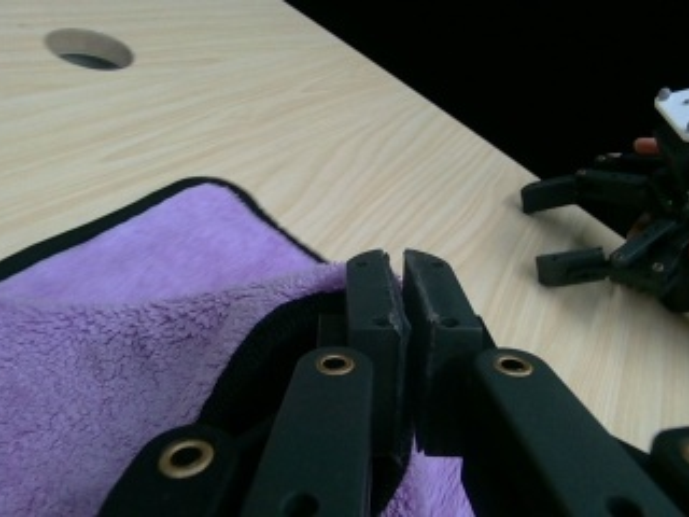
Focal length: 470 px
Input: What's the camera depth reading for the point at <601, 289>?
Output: I'd say 34.0 cm.
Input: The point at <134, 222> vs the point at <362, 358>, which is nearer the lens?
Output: The nearer one is the point at <362, 358>.
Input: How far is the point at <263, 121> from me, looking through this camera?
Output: That's 31.9 cm.
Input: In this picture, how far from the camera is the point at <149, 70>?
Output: Somewhere near 30.9 cm.
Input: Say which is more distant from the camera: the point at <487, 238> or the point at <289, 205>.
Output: The point at <487, 238> is farther.
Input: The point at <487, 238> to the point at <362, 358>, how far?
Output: roughly 27.3 cm
